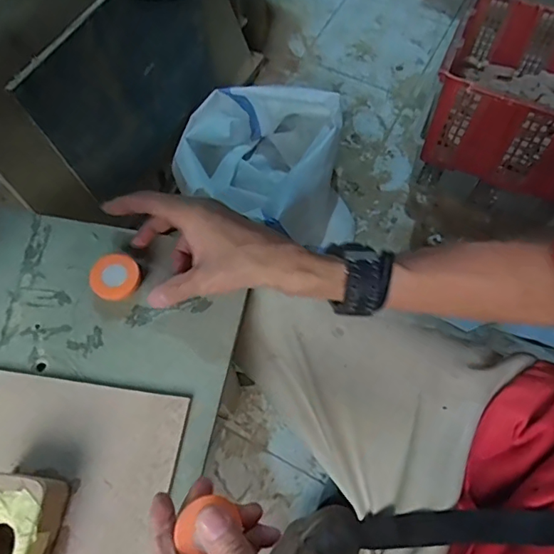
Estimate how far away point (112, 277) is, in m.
0.387
